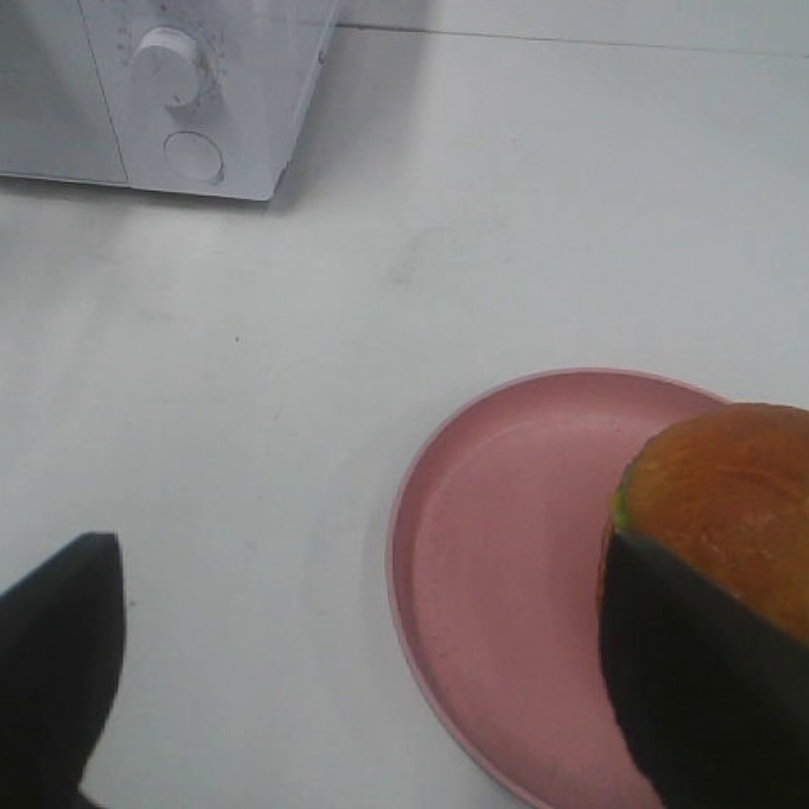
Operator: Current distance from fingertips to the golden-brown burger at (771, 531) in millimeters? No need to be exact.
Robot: 190 mm
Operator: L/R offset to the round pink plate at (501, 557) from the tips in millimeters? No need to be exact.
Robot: 65 mm to the right
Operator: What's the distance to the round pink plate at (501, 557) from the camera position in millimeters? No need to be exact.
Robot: 375 mm
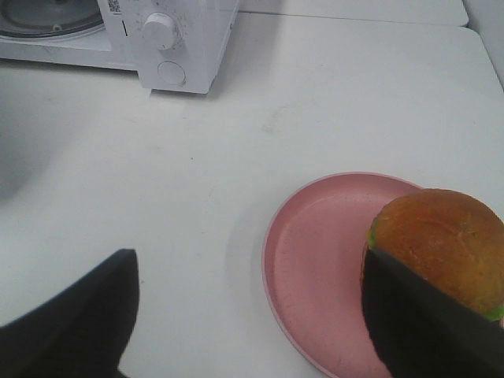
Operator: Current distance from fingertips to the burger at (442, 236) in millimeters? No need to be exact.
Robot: 195 mm
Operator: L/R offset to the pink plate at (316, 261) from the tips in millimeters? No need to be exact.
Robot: 66 mm to the right
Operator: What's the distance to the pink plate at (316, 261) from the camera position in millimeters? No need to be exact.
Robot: 375 mm
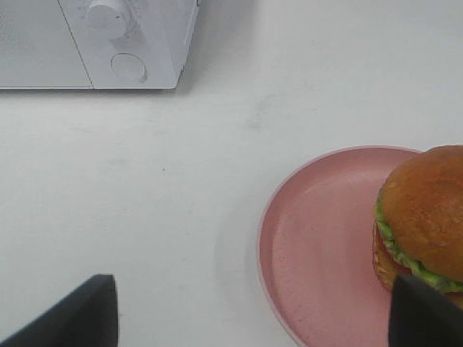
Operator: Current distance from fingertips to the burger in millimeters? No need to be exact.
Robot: 224 mm
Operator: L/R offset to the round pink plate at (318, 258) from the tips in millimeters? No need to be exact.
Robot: 57 mm to the right
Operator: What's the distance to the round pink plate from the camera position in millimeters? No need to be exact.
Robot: 396 mm
